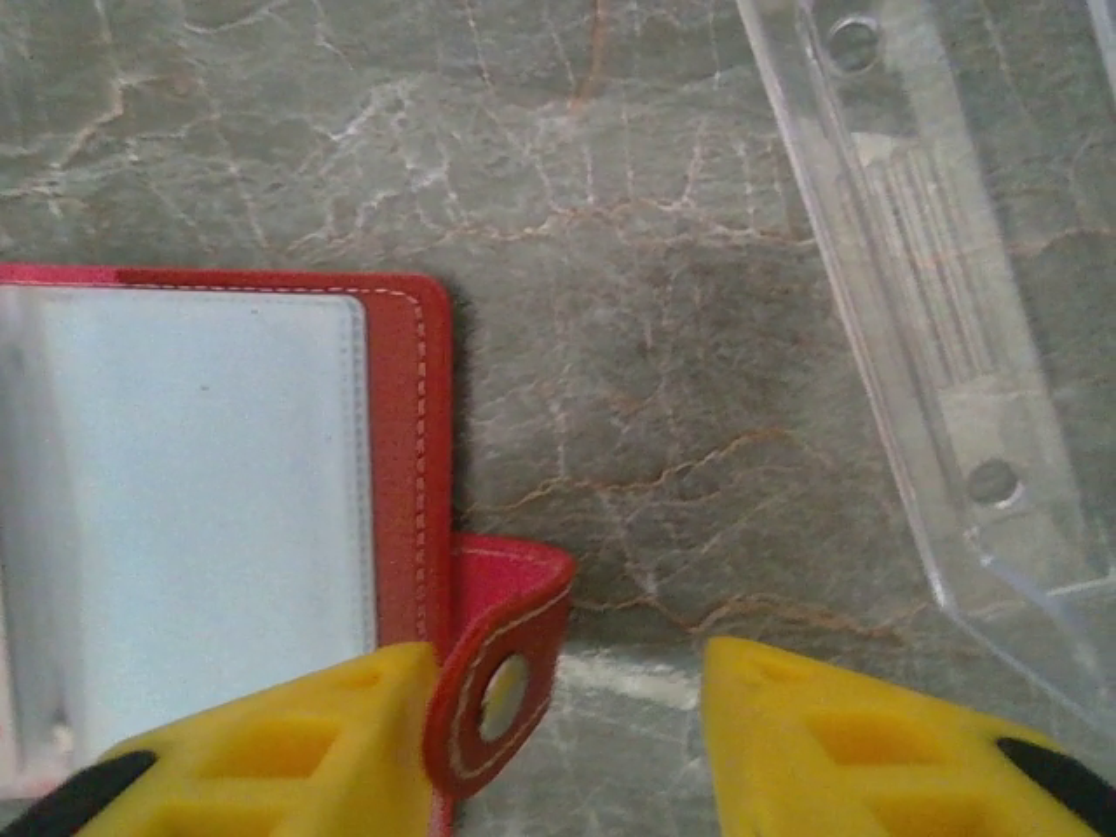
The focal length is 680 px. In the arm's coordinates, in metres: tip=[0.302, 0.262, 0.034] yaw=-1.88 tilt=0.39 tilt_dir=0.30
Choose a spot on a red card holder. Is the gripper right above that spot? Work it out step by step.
Red card holder: pixel (377, 332)
Spot straight below the gripper: (591, 617)
Error right in the image ≈ -0.031 m
Error up in the image ≈ 0.046 m
Image right, in the arm's axes = (cos(yaw), sin(yaw)) = (cos(-1.88), sin(-1.88)) = (-0.304, -0.953)
Image up, in the arm's axes = (-sin(yaw), cos(yaw)) = (0.953, -0.304)
Move = error right × image right + error up × image up = -0.031 × (-0.304, -0.953) + 0.046 × (0.953, -0.304) = (0.053, 0.016) m
Target = tip + move = (0.302, 0.262) + (0.053, 0.016) = (0.355, 0.278) m
Distance to move = √(0.053² + 0.016²) = 0.055 m
Lined up (within 0.02 m)? 0.055 ≥ 0.02, so no
